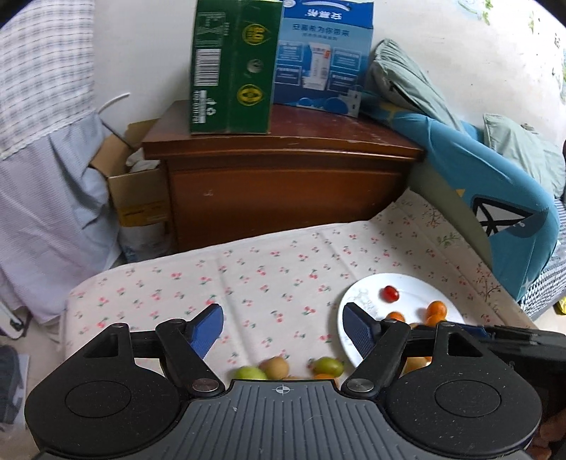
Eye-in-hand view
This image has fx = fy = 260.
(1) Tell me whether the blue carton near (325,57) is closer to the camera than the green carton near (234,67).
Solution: no
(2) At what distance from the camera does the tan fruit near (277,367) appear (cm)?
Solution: Roughly 25.3 centimeters from the viewpoint.
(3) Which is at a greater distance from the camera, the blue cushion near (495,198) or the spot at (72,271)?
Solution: The spot at (72,271) is farther.
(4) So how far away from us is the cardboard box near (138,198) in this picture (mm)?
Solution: Maybe 498 millimeters.
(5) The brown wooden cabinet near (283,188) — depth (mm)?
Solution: Estimated at 434 millimeters.
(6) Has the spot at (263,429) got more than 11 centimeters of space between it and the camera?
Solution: no
